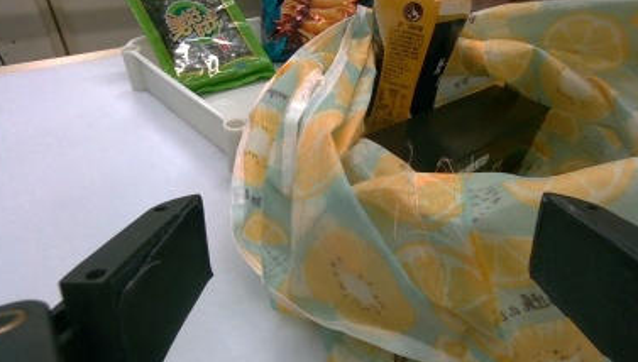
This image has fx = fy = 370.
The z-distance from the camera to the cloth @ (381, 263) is 12.6 cm.
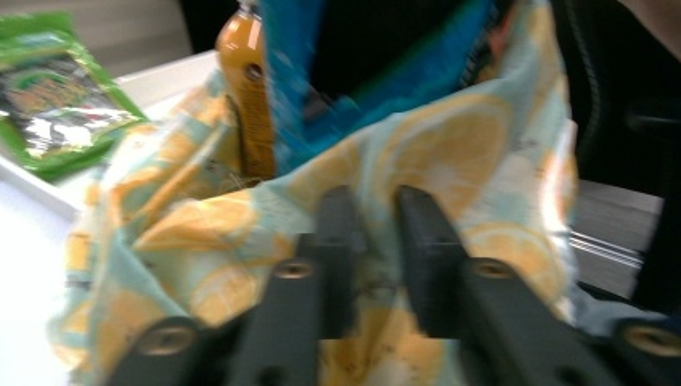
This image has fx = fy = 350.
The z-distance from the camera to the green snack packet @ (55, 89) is 31.7 cm.
